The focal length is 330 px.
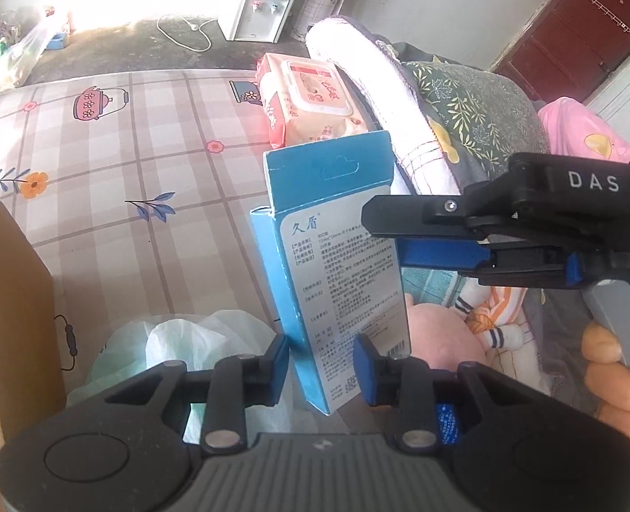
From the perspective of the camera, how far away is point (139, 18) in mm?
1169

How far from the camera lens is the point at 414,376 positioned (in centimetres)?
8.7

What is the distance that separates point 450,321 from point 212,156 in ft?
0.968

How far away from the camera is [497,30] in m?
1.881

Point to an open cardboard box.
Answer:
[10,294]

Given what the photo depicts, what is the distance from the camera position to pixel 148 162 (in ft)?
1.034

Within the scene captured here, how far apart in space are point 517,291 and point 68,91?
1.901ft

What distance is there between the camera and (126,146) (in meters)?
0.314

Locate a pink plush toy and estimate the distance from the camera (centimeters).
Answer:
(440, 343), 25.0 centimeters

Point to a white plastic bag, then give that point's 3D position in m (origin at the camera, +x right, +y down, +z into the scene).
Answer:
(176, 343), at (-0.073, 0.046, 0.161)

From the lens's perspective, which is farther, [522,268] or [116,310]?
[116,310]

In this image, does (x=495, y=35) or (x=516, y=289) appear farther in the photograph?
(x=495, y=35)

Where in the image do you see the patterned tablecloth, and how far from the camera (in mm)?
(140, 147), 320 mm

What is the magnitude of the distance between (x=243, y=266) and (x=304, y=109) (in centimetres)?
19.1

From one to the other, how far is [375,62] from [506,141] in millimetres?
234

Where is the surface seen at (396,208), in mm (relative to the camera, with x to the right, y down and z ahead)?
(35, -21, 141)

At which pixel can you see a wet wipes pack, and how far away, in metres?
(314,102), 0.362 metres

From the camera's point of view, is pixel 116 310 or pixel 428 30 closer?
pixel 116 310

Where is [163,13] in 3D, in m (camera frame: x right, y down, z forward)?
(-0.757, -1.208, 1.208)

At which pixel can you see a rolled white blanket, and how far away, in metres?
[377,88], 0.396 metres

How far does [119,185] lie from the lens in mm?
292

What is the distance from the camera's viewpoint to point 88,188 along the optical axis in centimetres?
27.7

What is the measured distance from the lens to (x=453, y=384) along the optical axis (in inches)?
3.42
